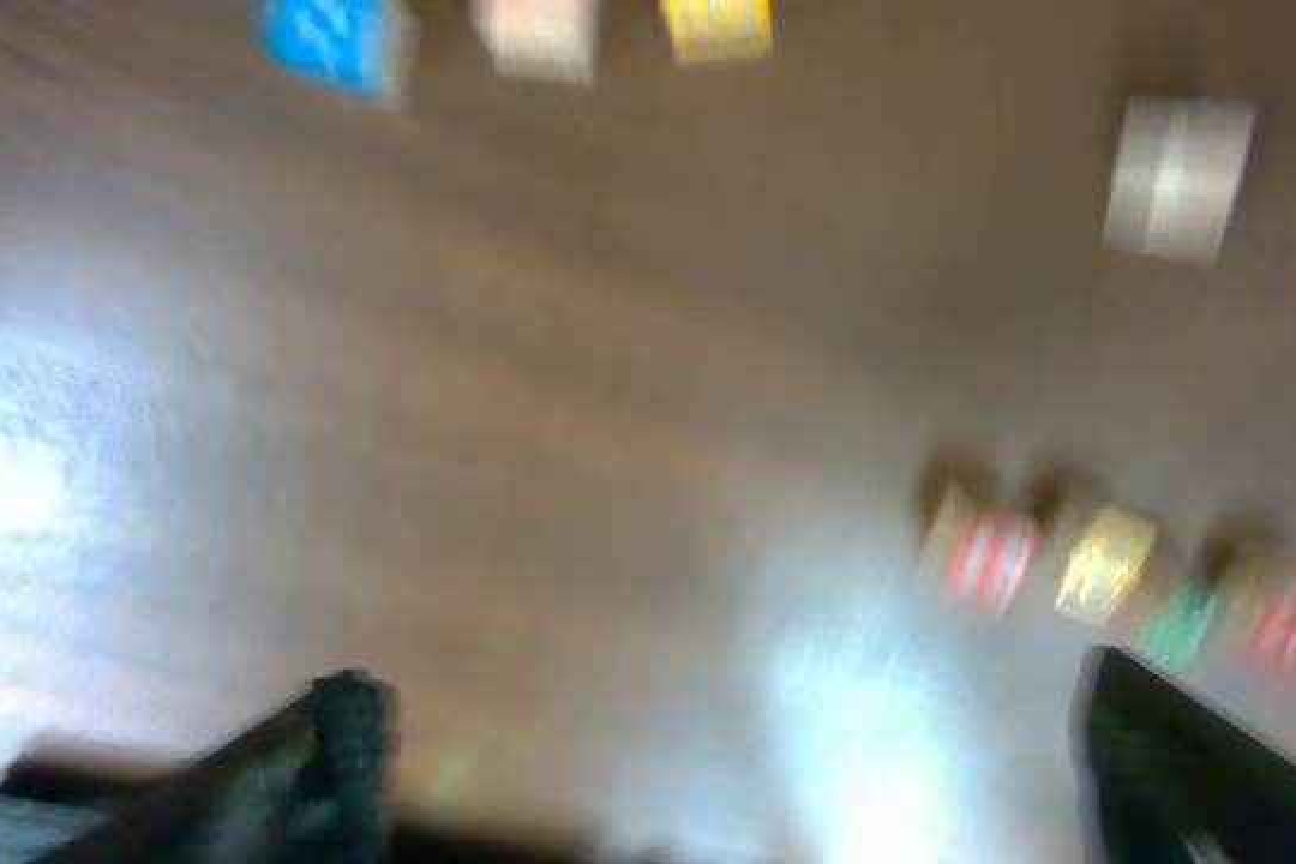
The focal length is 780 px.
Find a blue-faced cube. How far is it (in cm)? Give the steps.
Position in the image: (337, 39)
Opposite edges: (270, 51), (411, 51)
Size in pixels = 411 - 270 = 141 px
True size ≈ 4.5 cm
Distance from the camera = focal length * true size / size in pixels = 780 * 4.5 / 141 = 24.9 cm
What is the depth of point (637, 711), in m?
0.383
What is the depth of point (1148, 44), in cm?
28.1
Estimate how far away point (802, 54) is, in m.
0.274
